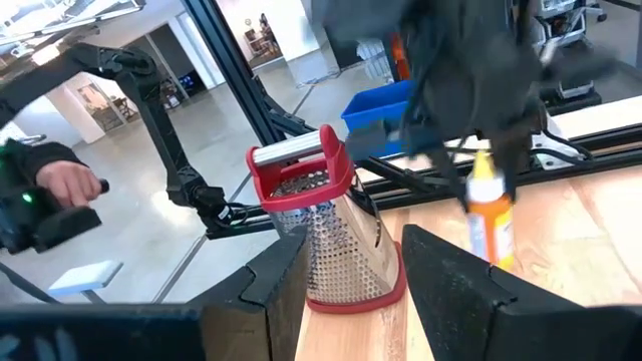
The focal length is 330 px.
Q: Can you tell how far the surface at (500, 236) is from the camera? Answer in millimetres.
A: 271 millimetres
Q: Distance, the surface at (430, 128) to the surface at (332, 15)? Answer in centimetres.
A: 10.8 centimetres
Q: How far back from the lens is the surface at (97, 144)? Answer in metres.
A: 4.850 metres
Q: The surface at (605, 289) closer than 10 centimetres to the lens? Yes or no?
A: no
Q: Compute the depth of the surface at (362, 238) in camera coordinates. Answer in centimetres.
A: 40.1 centimetres
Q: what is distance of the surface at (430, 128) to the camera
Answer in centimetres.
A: 23.5 centimetres
